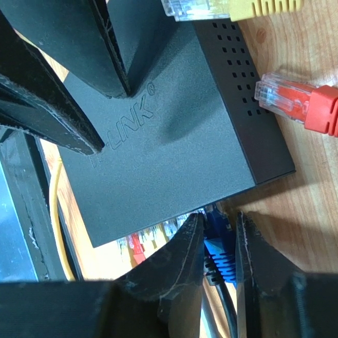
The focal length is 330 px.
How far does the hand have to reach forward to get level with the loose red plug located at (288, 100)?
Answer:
1.0 centimetres
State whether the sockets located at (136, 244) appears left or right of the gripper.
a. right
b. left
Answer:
b.
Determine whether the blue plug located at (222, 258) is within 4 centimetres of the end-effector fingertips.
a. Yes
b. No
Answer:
a.
